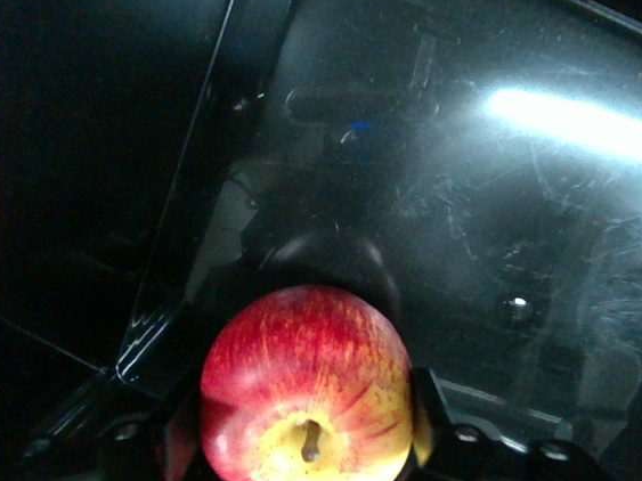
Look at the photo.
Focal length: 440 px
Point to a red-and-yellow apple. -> (307, 405)
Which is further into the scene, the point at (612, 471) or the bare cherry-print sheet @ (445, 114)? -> bare cherry-print sheet not visible
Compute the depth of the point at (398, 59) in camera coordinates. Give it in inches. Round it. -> 6 inches
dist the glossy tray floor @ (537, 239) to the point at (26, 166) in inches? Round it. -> 7 inches
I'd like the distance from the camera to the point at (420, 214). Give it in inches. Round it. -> 7 inches
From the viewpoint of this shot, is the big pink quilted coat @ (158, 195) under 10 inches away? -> not in view
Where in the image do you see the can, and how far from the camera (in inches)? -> not in the image
